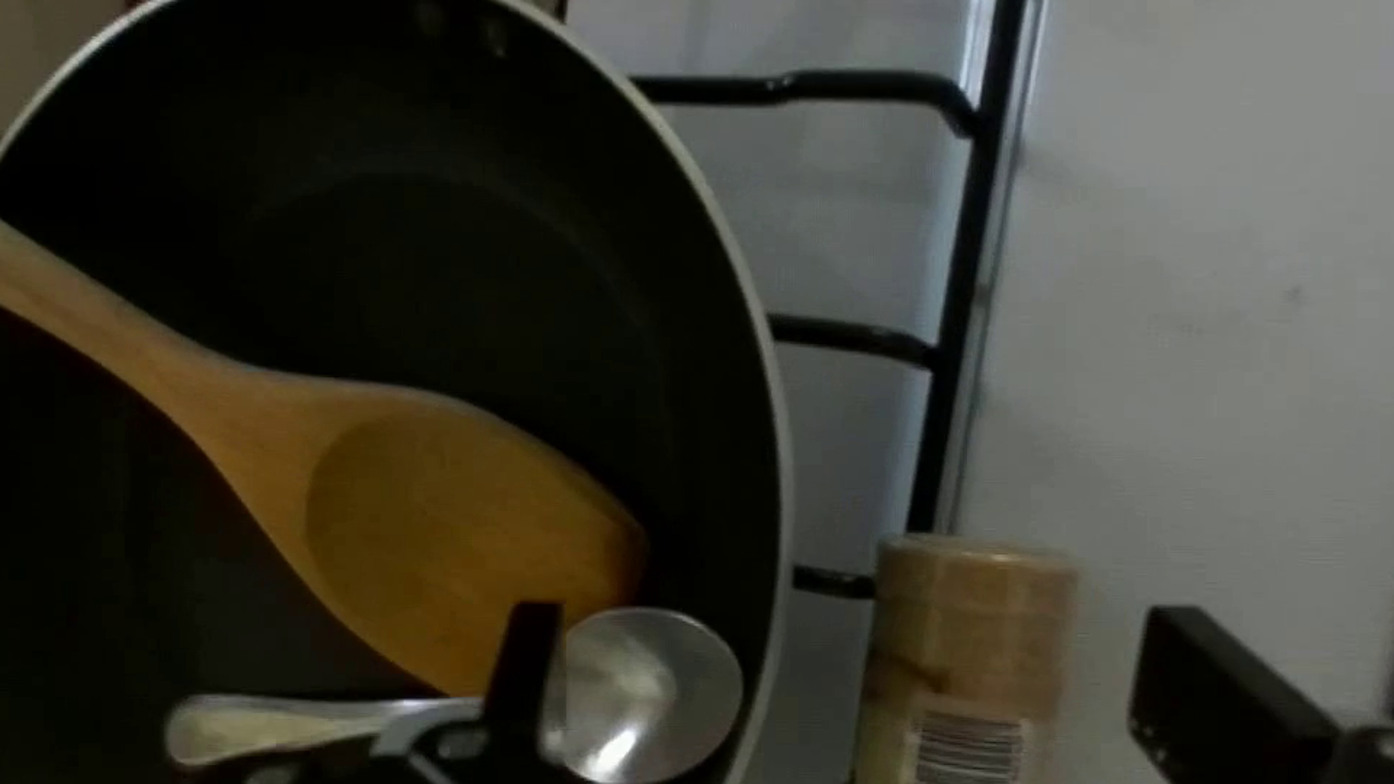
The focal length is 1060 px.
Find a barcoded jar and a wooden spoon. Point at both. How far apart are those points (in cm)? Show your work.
Barcoded jar: at (969, 696), depth ≈ 23.5 cm
Wooden spoon: at (447, 523), depth ≈ 26.4 cm
Difference across the image ≈ 12.6 cm
Depth difference = 26.4 - 23.5 = 2.9 cm
Total distance = √(difference across the image² + depth difference²) = √(12.6² + 2.9²) = 12.9 cm
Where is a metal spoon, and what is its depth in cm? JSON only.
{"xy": [649, 690], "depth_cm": 24.4}
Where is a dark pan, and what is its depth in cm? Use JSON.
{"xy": [405, 219], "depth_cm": 29.2}
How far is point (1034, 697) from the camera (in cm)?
23.8
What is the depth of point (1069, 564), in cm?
24.2
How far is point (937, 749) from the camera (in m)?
0.237
